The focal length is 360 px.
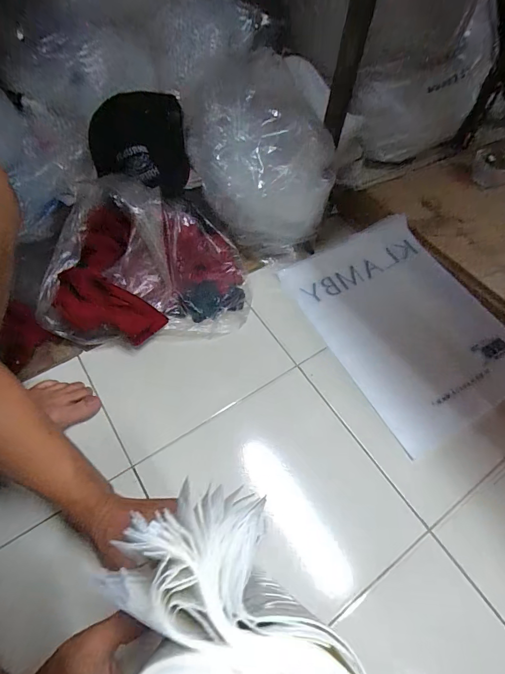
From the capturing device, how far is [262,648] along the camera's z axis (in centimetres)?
19.8

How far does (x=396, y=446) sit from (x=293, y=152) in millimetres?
496

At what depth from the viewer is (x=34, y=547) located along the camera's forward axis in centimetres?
47.0

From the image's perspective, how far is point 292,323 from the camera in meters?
0.685

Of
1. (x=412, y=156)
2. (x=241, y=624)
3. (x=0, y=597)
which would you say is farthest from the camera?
(x=412, y=156)

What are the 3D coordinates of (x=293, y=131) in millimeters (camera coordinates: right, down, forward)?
(63, -316, 562)

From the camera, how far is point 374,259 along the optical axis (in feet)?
2.425

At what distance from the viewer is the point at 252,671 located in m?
0.193

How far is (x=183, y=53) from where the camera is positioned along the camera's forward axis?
81.3 cm

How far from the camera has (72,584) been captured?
45.6 cm

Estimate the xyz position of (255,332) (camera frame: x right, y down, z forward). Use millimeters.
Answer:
(6, -8, 651)

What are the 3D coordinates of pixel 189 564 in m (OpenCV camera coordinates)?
(-0.038, 0.136, 0.218)

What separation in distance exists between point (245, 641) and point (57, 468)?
0.771 ft

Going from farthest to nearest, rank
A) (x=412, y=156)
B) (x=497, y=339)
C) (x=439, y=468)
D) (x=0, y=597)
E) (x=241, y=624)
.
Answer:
(x=412, y=156) → (x=497, y=339) → (x=439, y=468) → (x=0, y=597) → (x=241, y=624)

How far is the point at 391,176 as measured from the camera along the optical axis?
0.940 meters

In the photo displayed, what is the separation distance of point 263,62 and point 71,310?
0.565 m

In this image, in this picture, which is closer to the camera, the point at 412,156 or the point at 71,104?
the point at 71,104

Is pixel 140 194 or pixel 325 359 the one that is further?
pixel 325 359

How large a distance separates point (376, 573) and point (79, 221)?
2.329 ft

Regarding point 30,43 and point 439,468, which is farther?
point 30,43

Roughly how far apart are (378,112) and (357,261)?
38.2 cm

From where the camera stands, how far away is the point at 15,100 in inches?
29.16

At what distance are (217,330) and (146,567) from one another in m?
0.448
